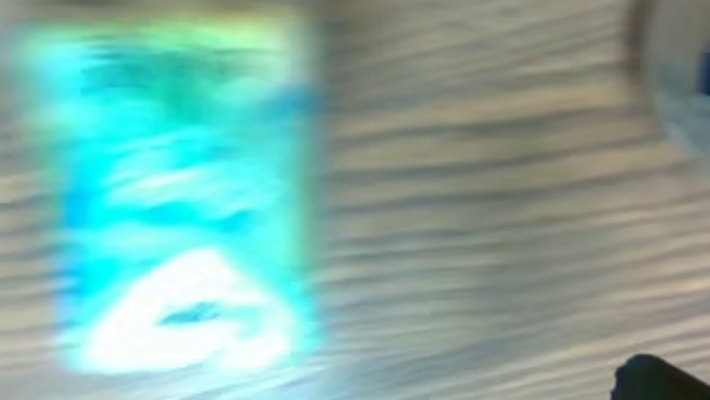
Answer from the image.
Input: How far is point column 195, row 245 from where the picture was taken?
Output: 5in
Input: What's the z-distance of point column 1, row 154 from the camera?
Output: 6in
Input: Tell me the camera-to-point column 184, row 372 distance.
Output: 7in
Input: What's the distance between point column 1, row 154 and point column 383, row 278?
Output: 4in
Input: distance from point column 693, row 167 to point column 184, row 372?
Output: 5in
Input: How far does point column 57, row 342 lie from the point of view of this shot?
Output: 7in
